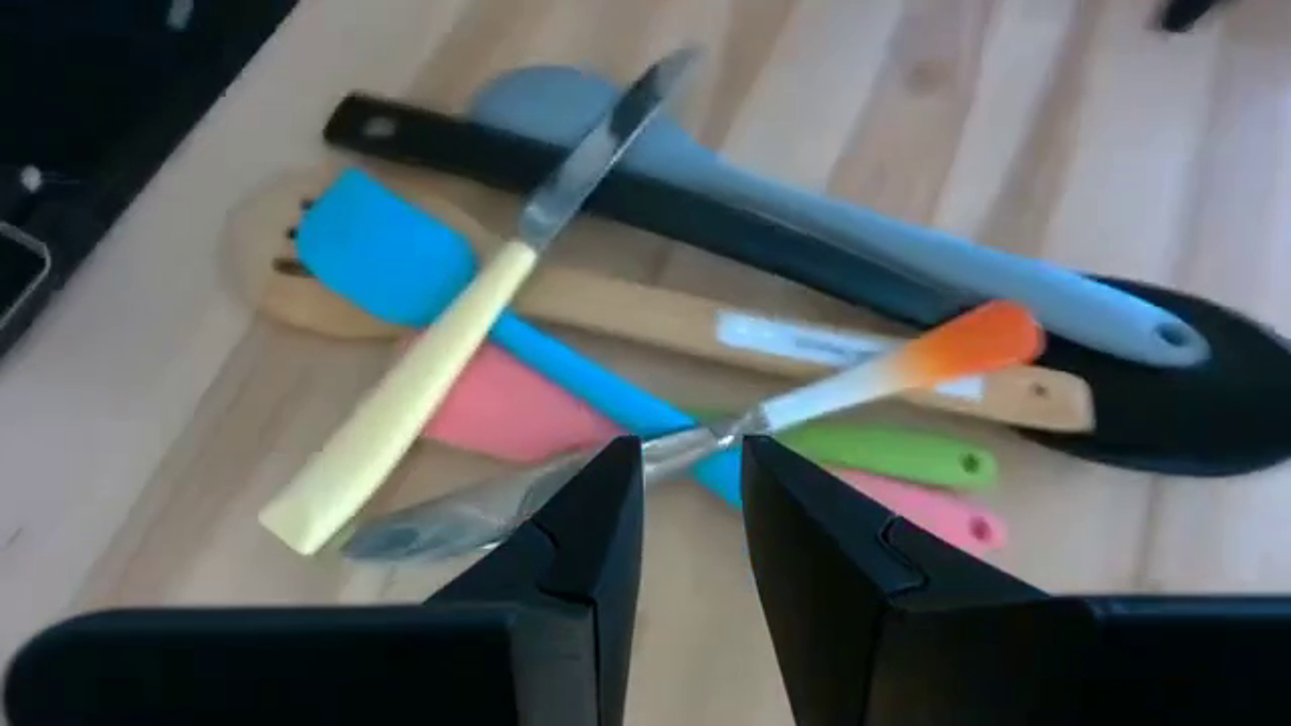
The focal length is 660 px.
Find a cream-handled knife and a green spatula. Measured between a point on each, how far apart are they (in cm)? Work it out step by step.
Cream-handled knife: pixel (448, 357), depth: about 19.5 cm
Green spatula: pixel (886, 454), depth: about 21.2 cm
Offset in the image plane: about 14.0 cm
Depth offset = 21.2 - 19.5 = 1.7 cm
Total distance = sqrt(offset in the image plane^2 + depth offset^2) = sqrt(14.0^2 + 1.7^2) = 14.1 cm
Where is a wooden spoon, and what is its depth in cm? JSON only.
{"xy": [666, 321], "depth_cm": 21.7}
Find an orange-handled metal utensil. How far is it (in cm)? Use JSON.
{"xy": [809, 404], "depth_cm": 20.6}
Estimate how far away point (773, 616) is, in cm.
9.1
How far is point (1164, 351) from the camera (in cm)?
21.7
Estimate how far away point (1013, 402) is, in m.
0.214
